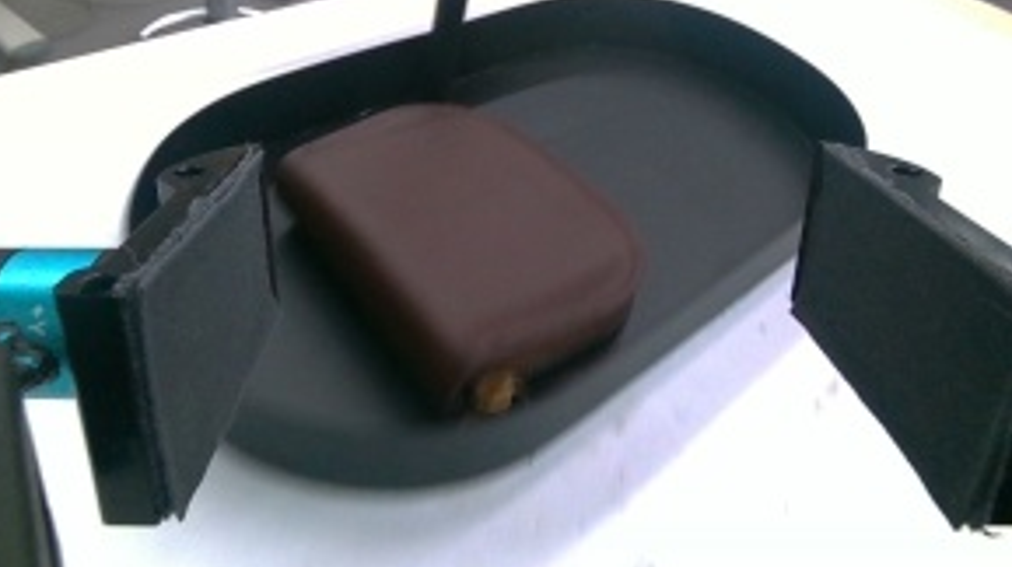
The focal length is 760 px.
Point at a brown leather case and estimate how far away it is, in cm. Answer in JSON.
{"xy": [481, 253], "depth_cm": 21.3}
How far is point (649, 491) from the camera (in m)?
0.203
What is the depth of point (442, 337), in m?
0.192
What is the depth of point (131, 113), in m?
0.297
